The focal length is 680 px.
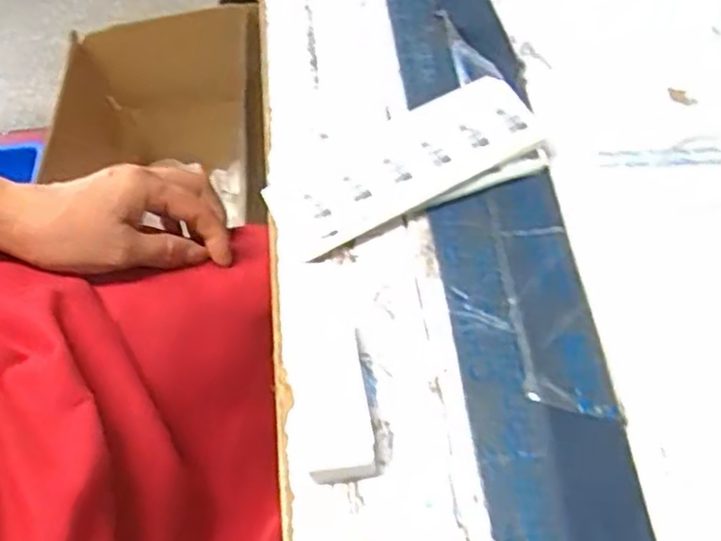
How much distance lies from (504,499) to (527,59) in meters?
0.29

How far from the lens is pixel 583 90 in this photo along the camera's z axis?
0.44 metres

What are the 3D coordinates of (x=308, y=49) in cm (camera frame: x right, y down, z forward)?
(-3.7, -15.6, 48.2)

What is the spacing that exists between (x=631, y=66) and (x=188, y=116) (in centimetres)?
103.1

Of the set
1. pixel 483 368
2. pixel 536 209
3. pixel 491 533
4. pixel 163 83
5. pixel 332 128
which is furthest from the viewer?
pixel 163 83

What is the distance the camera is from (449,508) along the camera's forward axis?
30.8 cm

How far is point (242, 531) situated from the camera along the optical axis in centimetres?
40.0

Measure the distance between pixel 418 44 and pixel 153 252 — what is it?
0.23m

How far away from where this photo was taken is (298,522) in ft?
1.01

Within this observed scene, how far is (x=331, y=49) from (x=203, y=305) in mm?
201

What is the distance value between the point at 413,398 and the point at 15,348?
0.21m

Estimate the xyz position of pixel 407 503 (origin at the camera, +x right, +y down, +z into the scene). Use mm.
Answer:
(21, 106, 310)

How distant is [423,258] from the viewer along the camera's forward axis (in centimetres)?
38.2

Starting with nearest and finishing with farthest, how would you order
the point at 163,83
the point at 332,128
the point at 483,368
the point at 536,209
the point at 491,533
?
the point at 491,533
the point at 483,368
the point at 536,209
the point at 332,128
the point at 163,83

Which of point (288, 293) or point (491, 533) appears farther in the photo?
point (288, 293)

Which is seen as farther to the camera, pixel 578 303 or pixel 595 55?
pixel 595 55

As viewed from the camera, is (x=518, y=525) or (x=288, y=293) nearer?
(x=518, y=525)

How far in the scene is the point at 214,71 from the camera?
120.8cm

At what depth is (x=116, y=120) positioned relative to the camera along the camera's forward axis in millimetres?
1188

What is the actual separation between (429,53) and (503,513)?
308 millimetres

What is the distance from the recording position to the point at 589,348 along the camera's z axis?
1.120ft

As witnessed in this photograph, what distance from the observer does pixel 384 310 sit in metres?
0.37

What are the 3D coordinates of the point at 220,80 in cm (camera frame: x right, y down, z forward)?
(-25.2, -34.3, 122.9)
